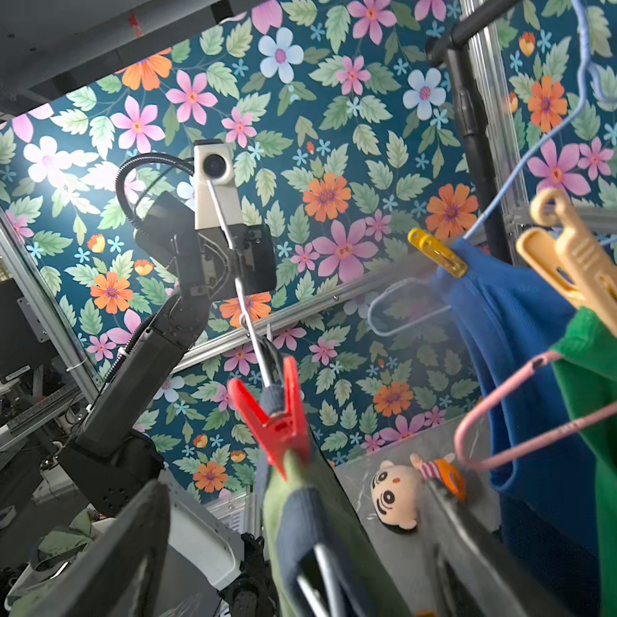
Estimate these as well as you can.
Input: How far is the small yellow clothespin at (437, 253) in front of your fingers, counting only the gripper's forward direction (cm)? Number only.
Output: 19.2
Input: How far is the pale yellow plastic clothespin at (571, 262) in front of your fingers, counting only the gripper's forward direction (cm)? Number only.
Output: 6.6
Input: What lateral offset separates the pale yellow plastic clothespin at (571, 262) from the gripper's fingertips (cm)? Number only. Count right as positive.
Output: +11.1
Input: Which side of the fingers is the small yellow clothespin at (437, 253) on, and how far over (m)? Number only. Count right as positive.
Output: +0.115
